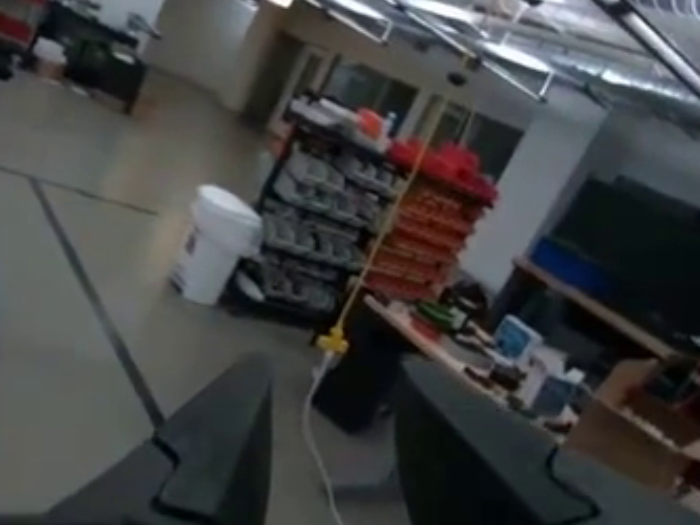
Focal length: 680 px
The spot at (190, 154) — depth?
6.13 metres
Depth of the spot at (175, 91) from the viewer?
6.36 metres
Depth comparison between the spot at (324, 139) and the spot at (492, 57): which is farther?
the spot at (492, 57)
